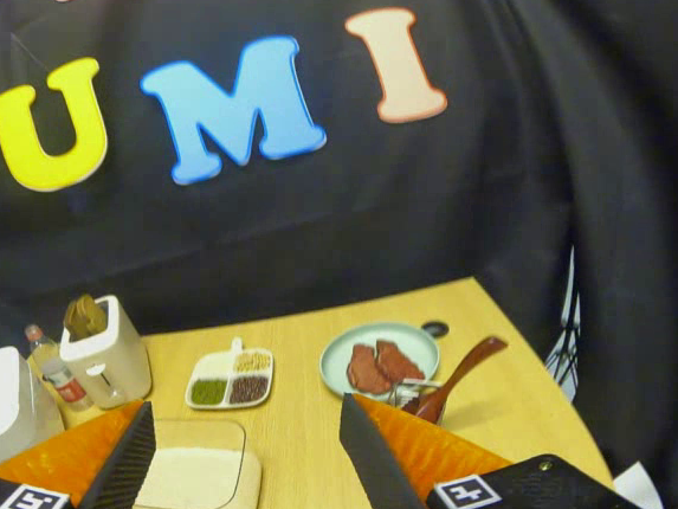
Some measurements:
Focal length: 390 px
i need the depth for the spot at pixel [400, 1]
68.7 cm.
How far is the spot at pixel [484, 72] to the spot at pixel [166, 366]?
Somewhere around 104.8 cm.
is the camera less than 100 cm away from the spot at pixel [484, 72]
Yes.
